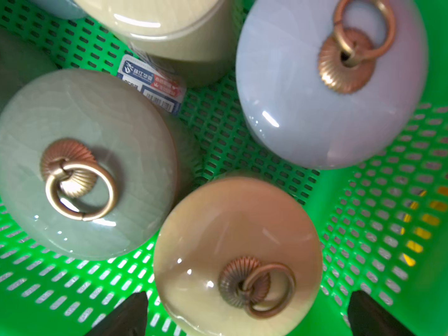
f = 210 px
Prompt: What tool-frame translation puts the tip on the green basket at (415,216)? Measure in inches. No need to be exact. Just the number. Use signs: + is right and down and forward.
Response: [4, -1, 1]

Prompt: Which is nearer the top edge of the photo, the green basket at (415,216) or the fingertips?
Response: the green basket at (415,216)

